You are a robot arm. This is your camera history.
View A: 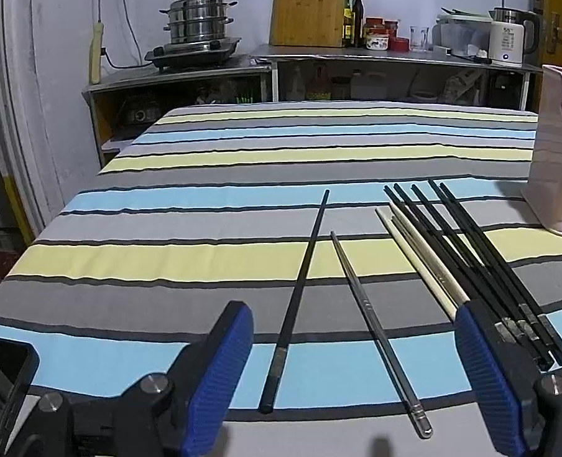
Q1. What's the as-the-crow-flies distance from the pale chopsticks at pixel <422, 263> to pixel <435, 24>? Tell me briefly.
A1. ~159.6 cm

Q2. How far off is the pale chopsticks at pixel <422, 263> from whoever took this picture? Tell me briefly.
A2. Close to 26.2 cm.

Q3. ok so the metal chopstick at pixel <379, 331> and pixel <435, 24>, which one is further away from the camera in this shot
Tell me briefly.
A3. The more distant is pixel <435, 24>.

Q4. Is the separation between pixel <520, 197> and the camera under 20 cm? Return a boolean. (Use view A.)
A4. false

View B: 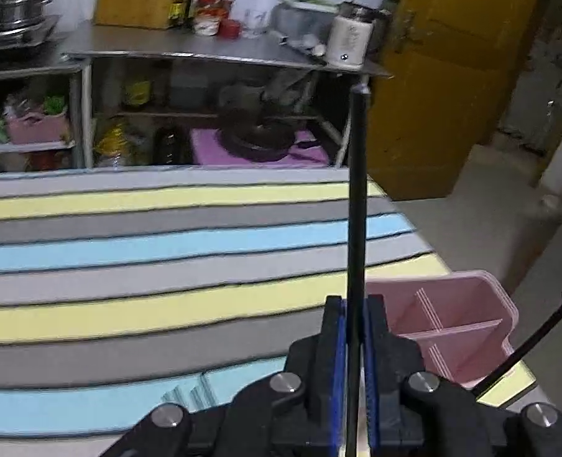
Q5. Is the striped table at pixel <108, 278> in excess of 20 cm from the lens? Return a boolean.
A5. true

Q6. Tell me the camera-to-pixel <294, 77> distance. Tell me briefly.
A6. About 153.7 cm from the camera.

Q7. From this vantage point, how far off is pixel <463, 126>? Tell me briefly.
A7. Close to 178.7 cm.

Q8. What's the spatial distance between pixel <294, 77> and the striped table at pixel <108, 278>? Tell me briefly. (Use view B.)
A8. That's roughly 134.2 cm.

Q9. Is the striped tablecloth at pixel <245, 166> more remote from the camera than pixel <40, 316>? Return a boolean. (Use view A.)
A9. true

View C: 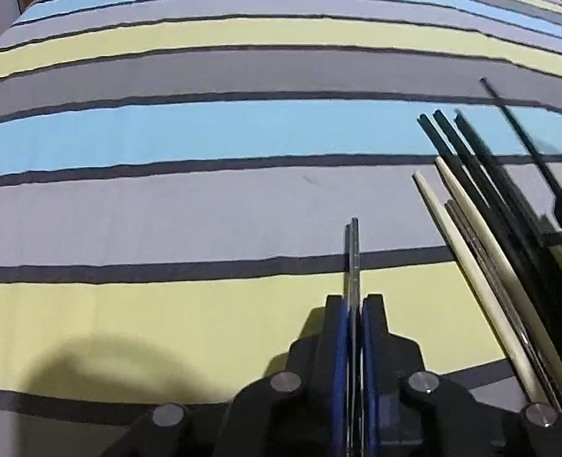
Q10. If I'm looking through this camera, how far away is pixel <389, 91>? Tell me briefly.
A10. 20.0 cm or so.

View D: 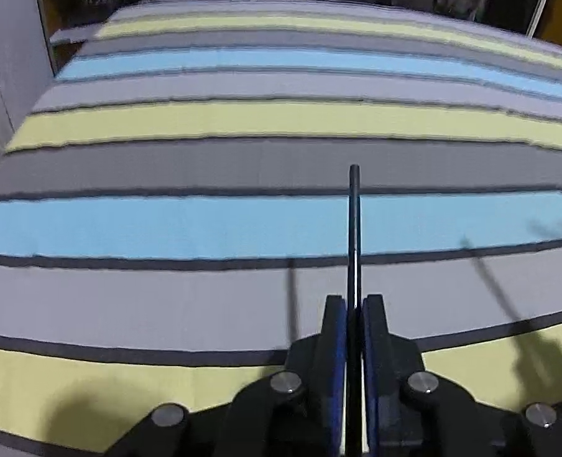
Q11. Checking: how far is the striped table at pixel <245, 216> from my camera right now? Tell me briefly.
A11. Approximately 21.6 cm.

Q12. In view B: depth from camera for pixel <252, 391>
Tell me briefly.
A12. Around 7.9 cm.

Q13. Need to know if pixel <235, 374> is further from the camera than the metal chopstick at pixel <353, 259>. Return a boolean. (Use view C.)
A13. false

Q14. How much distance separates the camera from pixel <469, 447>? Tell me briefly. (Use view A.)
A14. I'd estimate 14.0 cm.

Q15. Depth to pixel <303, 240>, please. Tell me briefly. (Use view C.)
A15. Estimated at 14.4 cm.

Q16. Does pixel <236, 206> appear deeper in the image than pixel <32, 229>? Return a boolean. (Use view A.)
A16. false

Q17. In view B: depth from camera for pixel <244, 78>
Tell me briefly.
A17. Somewhere near 151.2 cm.

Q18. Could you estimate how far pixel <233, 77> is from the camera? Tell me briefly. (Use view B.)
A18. It's roughly 149.3 cm from the lens.

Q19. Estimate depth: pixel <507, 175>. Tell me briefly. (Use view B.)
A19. Pixel <507, 175> sits about 267.9 cm away.

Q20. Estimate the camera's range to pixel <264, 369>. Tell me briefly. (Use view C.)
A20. I'd say 11.6 cm.

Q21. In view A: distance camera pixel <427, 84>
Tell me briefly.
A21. It's roughly 151.9 cm from the lens.

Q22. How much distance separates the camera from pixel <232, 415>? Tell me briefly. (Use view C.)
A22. Its depth is about 7.0 cm.

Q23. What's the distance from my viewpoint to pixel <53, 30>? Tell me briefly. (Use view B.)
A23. Roughly 114.3 cm.

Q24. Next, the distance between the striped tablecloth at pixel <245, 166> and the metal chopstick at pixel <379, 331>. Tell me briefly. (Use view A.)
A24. About 27.0 cm, straight-line.

